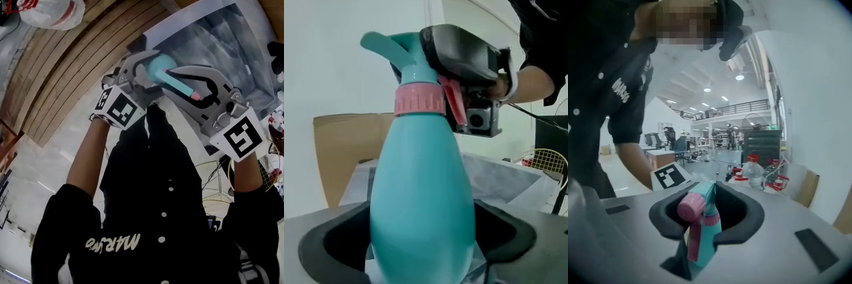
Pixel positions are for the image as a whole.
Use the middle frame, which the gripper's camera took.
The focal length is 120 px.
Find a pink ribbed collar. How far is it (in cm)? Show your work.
Pixel: (420, 100)
Edges: (395, 100), (444, 98)
Span in the image = √((444 − 395)² + (100 − 98)²) = 49 px
Actual span ≈ 3.6 cm
Distance = focal length × actual span ÷ span in the image = 120 × 3.6 ÷ 49 = 8.8 cm
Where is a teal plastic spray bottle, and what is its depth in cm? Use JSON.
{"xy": [422, 212], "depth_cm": 6.3}
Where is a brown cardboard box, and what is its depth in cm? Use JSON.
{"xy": [343, 155], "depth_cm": 48.8}
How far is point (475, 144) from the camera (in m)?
0.931
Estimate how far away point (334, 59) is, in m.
0.432
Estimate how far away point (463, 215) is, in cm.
6.9
